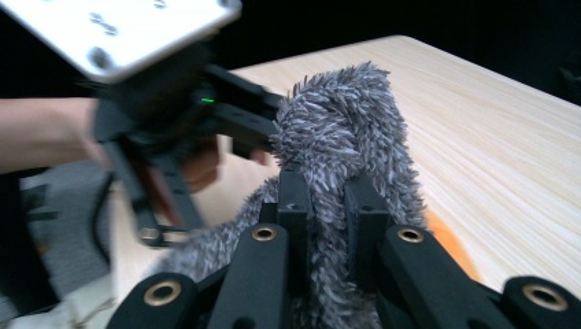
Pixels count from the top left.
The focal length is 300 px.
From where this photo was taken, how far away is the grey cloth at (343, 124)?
0.09m.
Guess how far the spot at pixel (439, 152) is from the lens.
0.35m.
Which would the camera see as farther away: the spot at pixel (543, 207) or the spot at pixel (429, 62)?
The spot at pixel (429, 62).
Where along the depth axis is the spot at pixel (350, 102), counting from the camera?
0.09m.
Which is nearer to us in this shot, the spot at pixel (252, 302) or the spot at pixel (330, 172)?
The spot at pixel (252, 302).
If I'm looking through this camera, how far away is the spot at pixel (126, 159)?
0.15m.
